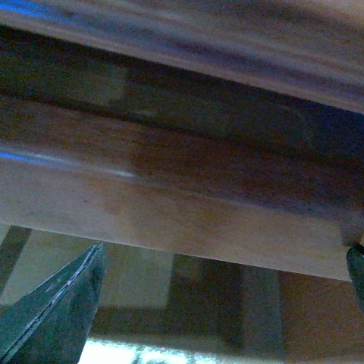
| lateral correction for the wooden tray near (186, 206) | 1.2 cm left. |
